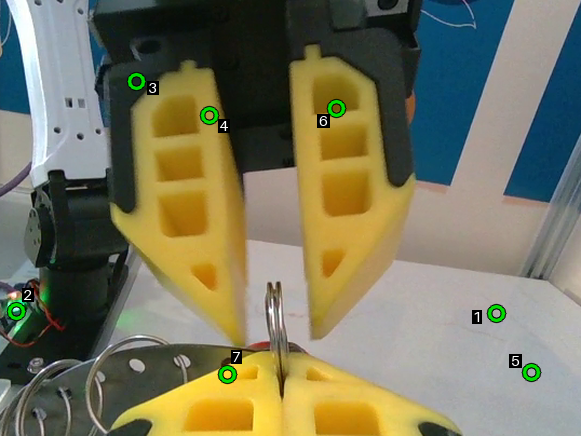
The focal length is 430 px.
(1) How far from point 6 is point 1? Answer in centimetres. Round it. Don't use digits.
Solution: sixty-one centimetres
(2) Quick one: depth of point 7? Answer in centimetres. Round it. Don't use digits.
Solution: eight centimetres
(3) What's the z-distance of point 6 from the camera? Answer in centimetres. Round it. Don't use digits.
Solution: eleven centimetres
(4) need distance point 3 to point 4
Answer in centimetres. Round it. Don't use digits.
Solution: two centimetres
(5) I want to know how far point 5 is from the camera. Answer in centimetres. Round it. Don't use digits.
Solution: fifty centimetres
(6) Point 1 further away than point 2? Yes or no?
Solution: yes
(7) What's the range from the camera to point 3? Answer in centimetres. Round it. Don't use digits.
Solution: ten centimetres
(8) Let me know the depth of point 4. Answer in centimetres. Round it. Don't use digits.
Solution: ten centimetres
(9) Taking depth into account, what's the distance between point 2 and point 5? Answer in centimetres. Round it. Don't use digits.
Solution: fifty-six centimetres
